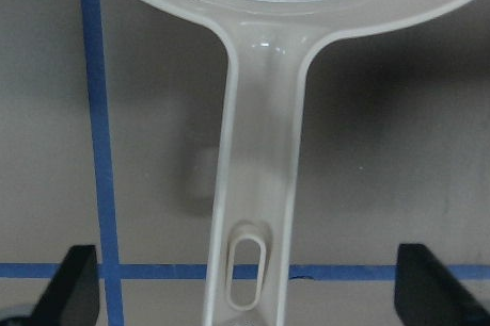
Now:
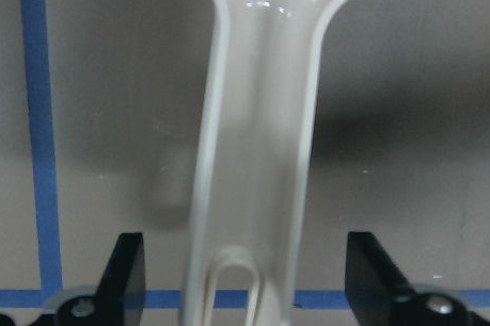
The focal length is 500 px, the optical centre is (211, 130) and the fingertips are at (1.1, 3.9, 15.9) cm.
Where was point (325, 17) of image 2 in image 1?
[309, 56]
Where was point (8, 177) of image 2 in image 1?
[75, 177]
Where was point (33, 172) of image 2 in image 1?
[95, 171]
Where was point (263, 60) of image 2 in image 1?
[265, 86]
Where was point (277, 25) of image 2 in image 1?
[274, 60]
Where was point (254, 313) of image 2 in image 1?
[263, 274]
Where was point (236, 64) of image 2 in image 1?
[245, 91]
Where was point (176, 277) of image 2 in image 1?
[206, 251]
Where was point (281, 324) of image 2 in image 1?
[280, 279]
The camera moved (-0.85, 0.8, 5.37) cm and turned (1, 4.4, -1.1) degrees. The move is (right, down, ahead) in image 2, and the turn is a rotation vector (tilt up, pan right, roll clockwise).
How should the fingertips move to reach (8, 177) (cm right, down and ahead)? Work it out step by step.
In image 1: (75, 177)
Lens distortion: small
Without the rotation = (75, 177) rotated by (-1, -4.4, 1.1) degrees = (32, 184)
Parallax in x = 32 - 8 = 24 px
Pixels from centre = 32 - 211 = -179 px
Depth = (focal length · move right - pixels from centre · move ahead) / parallax = (500 · (-0.85) - (-179) · 5.37) / 24 = (-425 - (-961.23)) / 24 = 536.23 / 24 = 22.3 cm
Right of the camera = (x - centre x) · depth / focal length = (8 - 211) · 22.3 / 500 = -9.1 cm
Down from the camera = (y - centre y) · depth / focal length = (177 - 130) · 22.3 / 500 = 2.1 cm
Offset = (right, down, depth) - fingertips = (-9.1, 2.1, 22.3) - (1.1, 3.9, 15.9) = (-10.2, -1.8, 6.4) cm
If I closed now, would that point be between the fingertips? no
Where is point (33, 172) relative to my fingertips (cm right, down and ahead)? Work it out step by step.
In image 1: (95, 171)
Lens distortion: small
Without the rotation = (95, 171) rotated by (-1, -4.4, 1.1) degrees = (53, 178)
Parallax in x = 53 - 33 = 20 px
Pixels from centre = 53 - 211 = -158 px
Depth = (focal length · move right - pixels from centre · move ahead) / parallax = (500 · (-0.85) - (-158) · 5.37) / 20 = (-425 - (-848.46)) / 20 = 423.46 / 20 = 21.2 cm
Right of the camera = (x - centre x) · depth / focal length = (33 - 211) · 21.2 / 500 = -7.5 cm
Down from the camera = (y - centre y) · depth / focal length = (172 - 130) · 21.2 / 500 = 1.8 cm
Offset = (right, down, depth) - fingertips = (-7.5, 1.8, 21.2) - (1.1, 3.9, 15.9) = (-8.6, -2.1, 5.3) cm
If I closed now, would that point be between the fingertips? no
